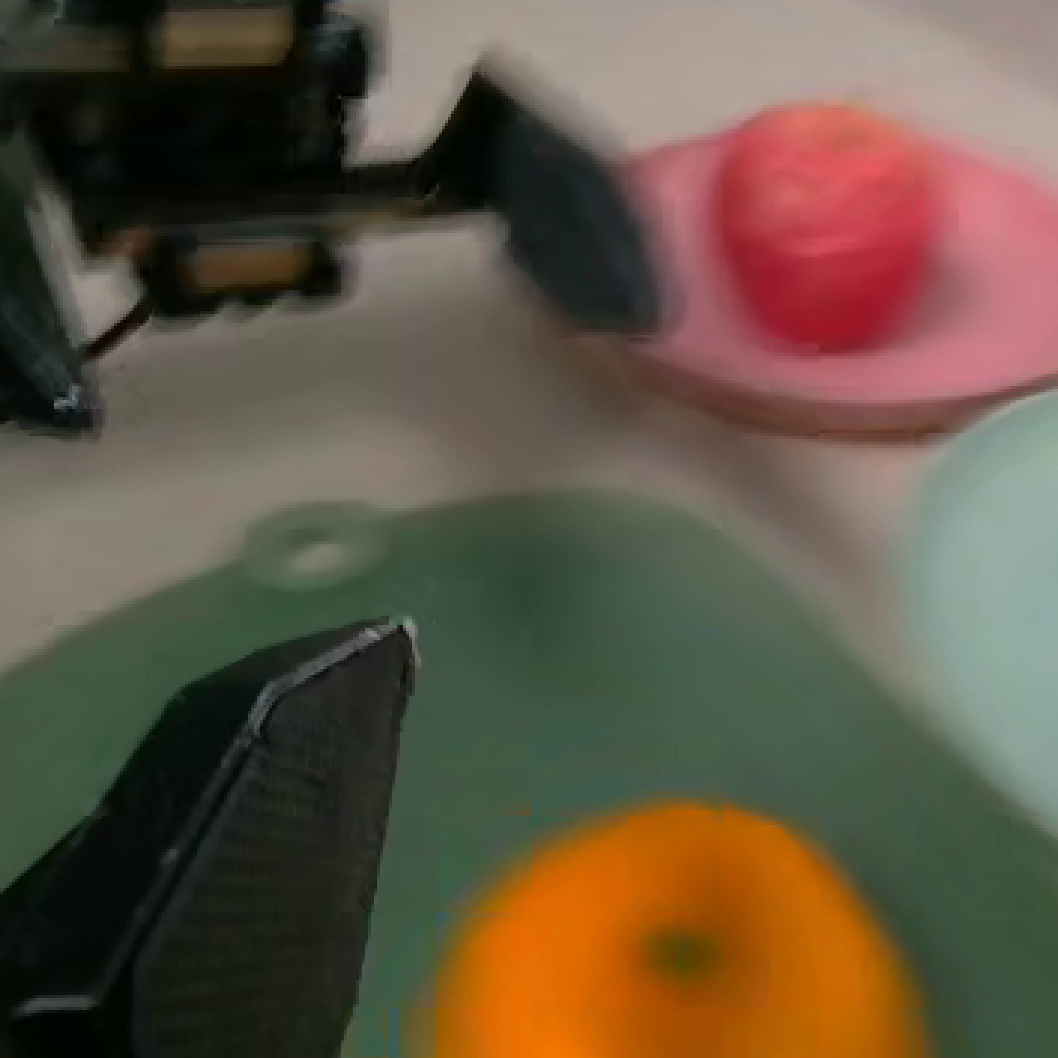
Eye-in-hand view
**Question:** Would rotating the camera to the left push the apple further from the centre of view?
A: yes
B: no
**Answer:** A

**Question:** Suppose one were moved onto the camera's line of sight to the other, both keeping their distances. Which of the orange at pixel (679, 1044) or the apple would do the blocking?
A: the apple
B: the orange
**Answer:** B

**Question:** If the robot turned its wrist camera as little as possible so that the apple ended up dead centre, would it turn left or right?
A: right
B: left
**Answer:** A

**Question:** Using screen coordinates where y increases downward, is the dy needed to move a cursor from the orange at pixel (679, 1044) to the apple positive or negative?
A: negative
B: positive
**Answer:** A

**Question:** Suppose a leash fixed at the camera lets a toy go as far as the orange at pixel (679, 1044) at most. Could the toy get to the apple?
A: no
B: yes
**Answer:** A

